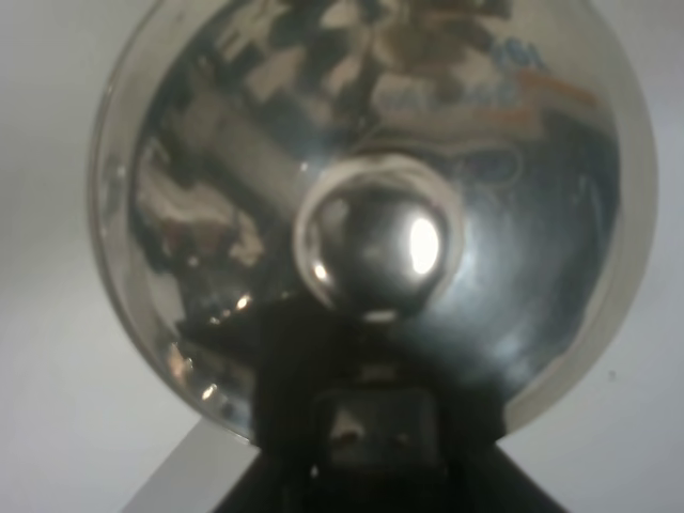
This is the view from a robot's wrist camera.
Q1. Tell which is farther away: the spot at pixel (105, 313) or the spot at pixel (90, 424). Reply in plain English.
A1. Between the spot at pixel (105, 313) and the spot at pixel (90, 424), the greater distance from the camera belongs to the spot at pixel (90, 424).

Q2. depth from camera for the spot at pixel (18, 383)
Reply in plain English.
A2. The scene depth at the spot at pixel (18, 383) is 256 millimetres.

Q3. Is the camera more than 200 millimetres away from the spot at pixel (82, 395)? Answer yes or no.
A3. yes

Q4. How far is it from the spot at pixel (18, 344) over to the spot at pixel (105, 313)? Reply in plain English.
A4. In the real scene, the spot at pixel (18, 344) and the spot at pixel (105, 313) are separated by 32 millimetres, point to point.

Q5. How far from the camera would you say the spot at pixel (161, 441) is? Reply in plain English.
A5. The camera is separated from the spot at pixel (161, 441) by 367 millimetres.

